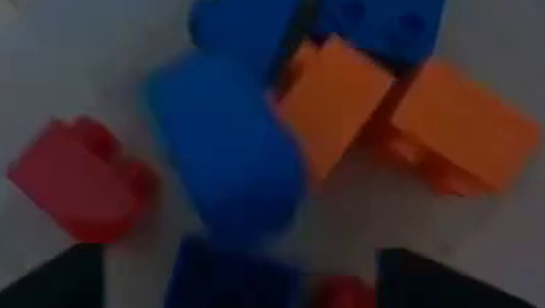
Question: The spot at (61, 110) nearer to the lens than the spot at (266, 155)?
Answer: Nope

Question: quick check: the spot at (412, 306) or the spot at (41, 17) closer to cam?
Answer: spot at (412, 306)

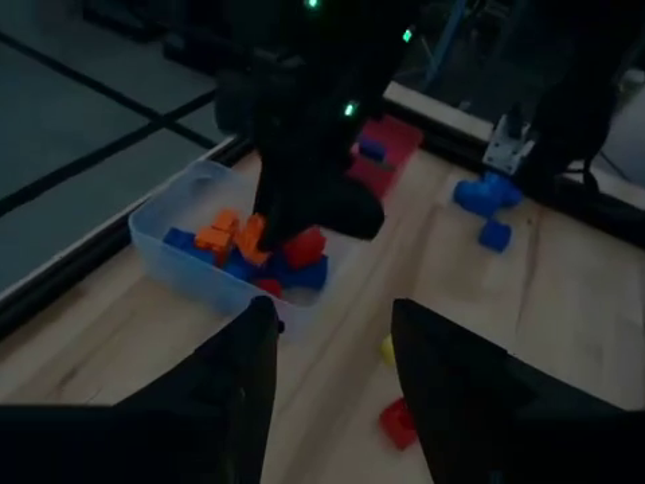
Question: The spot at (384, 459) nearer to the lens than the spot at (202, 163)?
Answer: Yep

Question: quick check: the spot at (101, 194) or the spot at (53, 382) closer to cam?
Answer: spot at (53, 382)

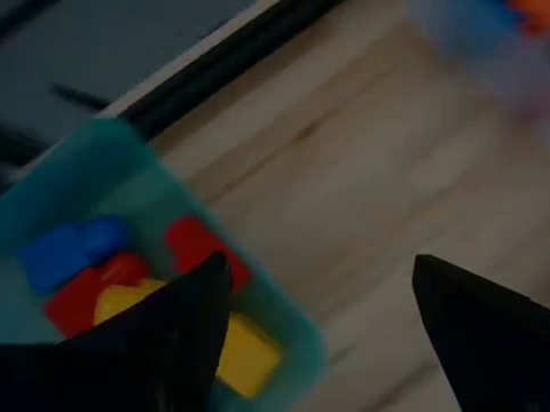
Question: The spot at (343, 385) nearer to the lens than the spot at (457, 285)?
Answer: Nope

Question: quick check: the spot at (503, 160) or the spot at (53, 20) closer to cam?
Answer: spot at (503, 160)

